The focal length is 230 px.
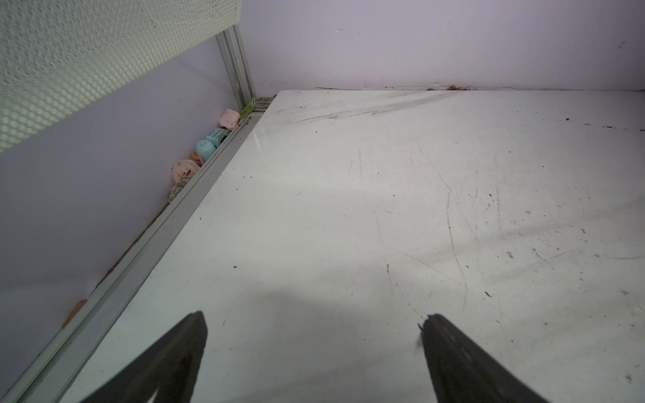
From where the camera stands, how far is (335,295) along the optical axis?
0.172 meters

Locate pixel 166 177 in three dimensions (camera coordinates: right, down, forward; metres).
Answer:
(-0.216, -0.028, 0.323)

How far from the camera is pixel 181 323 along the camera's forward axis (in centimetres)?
8.6

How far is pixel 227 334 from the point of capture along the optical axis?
16.3cm

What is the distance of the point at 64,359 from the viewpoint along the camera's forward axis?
0.177 metres

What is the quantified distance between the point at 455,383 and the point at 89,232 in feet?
1.083

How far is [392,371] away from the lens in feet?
0.455

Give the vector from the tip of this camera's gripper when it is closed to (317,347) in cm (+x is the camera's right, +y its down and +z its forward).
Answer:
(0.0, 4.3, 5.6)

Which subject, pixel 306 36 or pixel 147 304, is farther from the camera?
pixel 306 36

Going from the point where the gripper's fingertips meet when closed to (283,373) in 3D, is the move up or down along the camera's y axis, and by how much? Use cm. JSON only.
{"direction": "down", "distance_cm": 5.4}

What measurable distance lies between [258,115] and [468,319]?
0.397m

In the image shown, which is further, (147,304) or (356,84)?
(356,84)

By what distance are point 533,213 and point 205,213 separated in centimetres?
31.7

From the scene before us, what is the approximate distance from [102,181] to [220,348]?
22.0 centimetres

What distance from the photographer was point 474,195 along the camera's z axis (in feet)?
0.723

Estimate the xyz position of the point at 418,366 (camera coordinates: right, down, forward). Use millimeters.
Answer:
(62, 97, 139)

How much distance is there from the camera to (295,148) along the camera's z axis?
0.999 feet

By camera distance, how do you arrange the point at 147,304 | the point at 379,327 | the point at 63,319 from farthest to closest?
the point at 63,319 → the point at 147,304 → the point at 379,327

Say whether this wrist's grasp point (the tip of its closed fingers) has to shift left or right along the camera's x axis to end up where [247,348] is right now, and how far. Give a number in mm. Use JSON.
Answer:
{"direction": "left", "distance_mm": 49}

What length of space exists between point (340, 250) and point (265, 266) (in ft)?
0.217

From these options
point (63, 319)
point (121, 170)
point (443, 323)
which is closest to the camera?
point (443, 323)

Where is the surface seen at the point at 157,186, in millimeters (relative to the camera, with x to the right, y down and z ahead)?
(-220, -15, 310)

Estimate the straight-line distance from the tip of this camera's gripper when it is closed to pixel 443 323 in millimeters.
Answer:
48

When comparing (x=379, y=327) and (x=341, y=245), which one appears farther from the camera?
(x=341, y=245)

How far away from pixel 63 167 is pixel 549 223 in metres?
0.441

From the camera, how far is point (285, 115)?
1.204 ft

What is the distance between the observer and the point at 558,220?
19.4 cm
